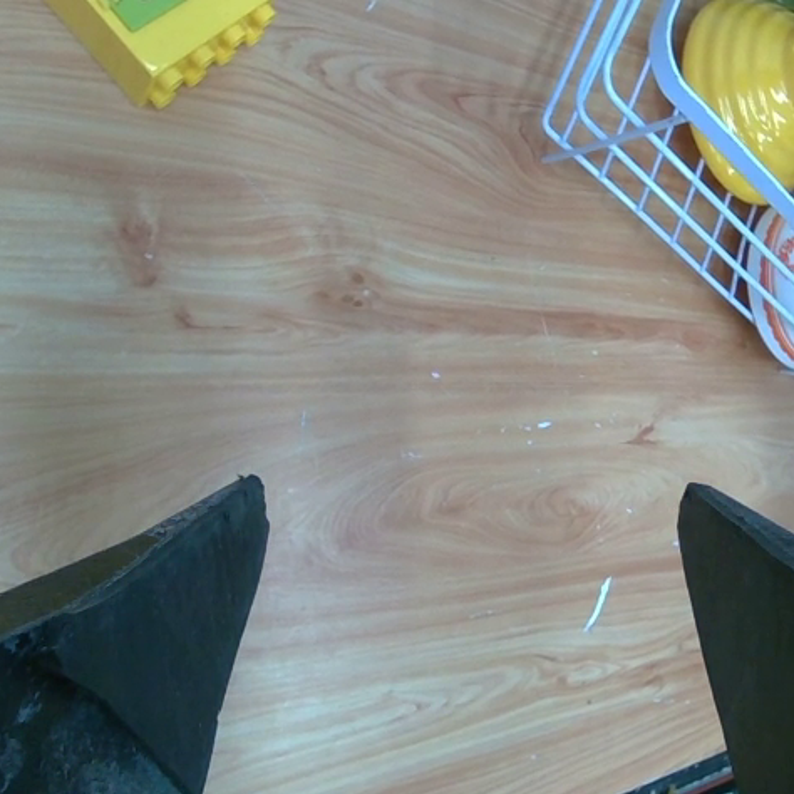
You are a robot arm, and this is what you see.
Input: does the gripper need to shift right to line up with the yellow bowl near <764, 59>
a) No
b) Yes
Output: b
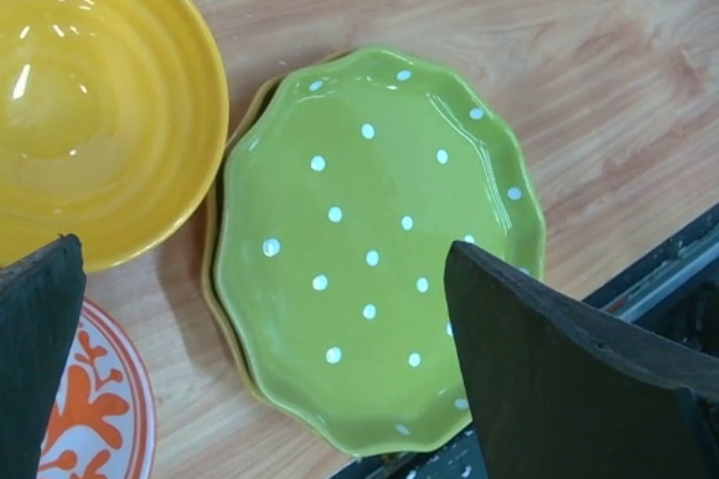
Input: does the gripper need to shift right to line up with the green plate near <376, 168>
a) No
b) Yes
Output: b
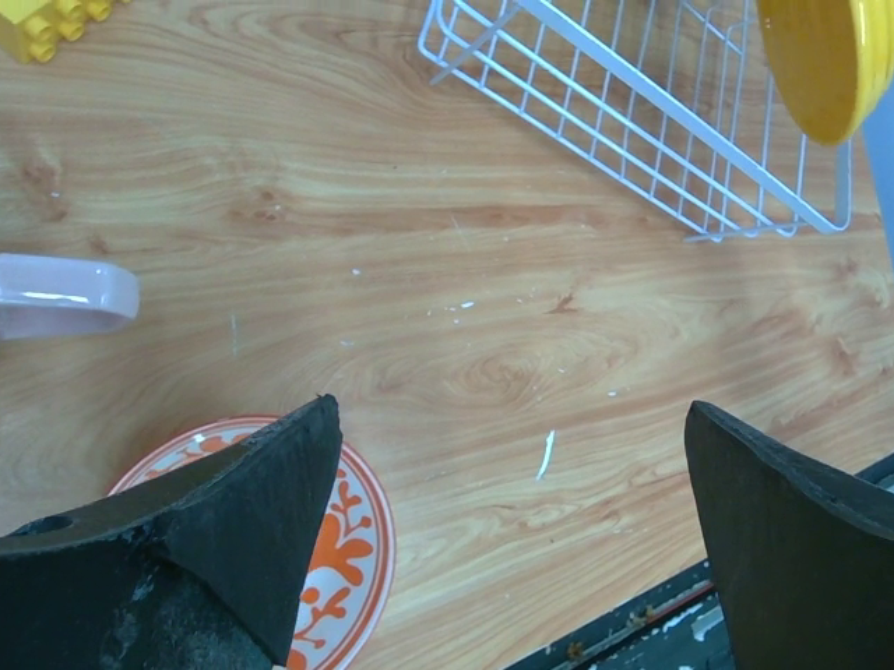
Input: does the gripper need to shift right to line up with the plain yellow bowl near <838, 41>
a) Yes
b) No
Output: a
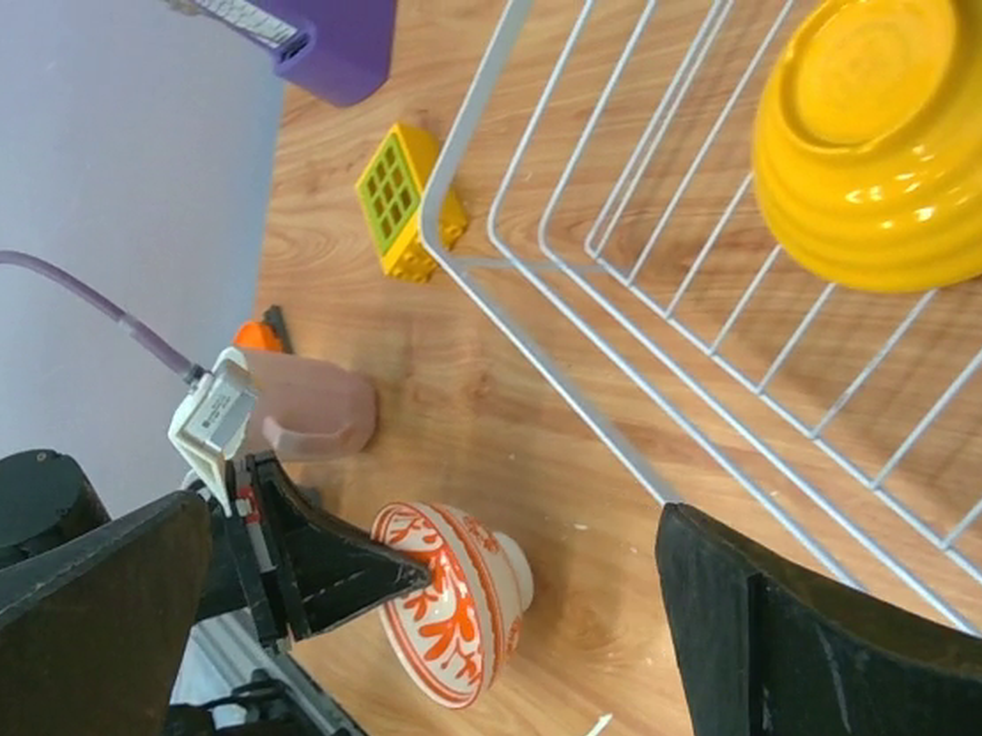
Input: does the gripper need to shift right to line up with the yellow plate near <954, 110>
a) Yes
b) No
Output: a
